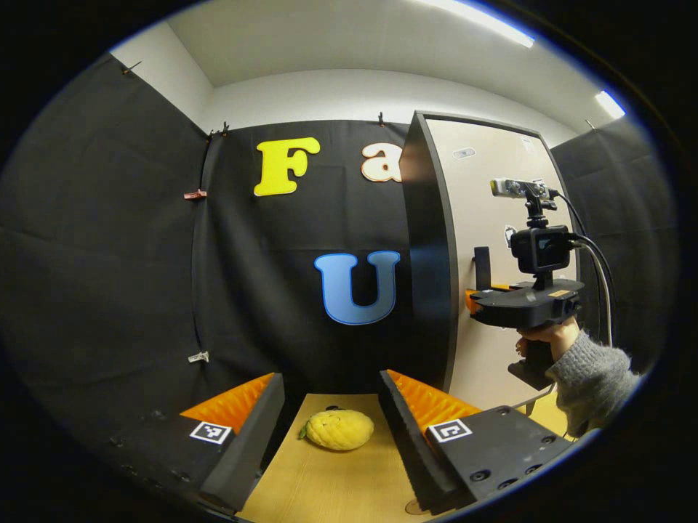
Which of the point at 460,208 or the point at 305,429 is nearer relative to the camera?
the point at 460,208

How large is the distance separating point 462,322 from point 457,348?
0.060m

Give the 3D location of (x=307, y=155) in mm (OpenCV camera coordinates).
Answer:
(-173, -526, 909)

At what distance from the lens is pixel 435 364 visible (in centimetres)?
46.7

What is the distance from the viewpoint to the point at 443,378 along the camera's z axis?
0.403 m

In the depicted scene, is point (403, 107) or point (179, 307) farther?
point (403, 107)

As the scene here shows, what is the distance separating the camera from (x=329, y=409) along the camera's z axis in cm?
68.3

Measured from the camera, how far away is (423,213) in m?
0.555

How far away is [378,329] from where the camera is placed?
85.9cm

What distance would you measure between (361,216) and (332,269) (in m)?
0.262

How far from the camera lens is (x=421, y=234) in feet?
1.954

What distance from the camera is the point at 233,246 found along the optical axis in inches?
31.69

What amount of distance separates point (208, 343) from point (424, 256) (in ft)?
2.800

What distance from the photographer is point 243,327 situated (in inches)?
31.62

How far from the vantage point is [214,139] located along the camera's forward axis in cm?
84.3

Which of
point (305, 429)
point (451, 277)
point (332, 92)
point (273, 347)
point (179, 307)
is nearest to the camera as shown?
point (451, 277)

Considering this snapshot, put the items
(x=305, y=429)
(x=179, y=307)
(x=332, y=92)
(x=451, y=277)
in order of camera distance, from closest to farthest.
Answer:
(x=451, y=277) < (x=305, y=429) < (x=179, y=307) < (x=332, y=92)

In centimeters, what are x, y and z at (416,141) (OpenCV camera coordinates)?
(17.8, -34.4, 50.1)

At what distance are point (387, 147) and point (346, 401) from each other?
4.118ft

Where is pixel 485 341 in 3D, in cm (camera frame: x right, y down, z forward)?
(28.1, 18.2, 38.9)

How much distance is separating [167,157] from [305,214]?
618 millimetres

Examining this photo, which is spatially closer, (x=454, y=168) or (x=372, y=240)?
(x=454, y=168)

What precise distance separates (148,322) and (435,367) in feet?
2.663
